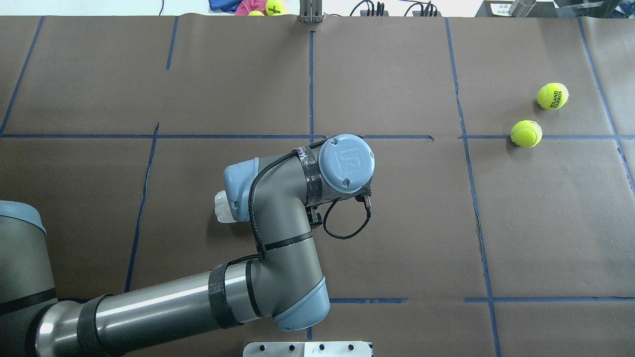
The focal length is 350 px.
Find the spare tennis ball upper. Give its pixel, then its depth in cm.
(273, 7), 112.2 cm
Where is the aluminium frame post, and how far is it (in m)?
(310, 11), 0.990 m
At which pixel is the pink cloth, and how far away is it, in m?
(246, 6), 1.158 m
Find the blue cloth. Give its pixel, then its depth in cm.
(229, 6), 117.1 cm
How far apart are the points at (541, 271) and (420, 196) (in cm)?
31.2
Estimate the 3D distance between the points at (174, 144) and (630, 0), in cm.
150.4
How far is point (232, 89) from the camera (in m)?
0.943
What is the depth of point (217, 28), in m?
1.023
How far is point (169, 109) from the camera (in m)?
0.928
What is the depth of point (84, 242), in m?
0.794
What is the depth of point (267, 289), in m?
0.420
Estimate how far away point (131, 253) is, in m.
0.789
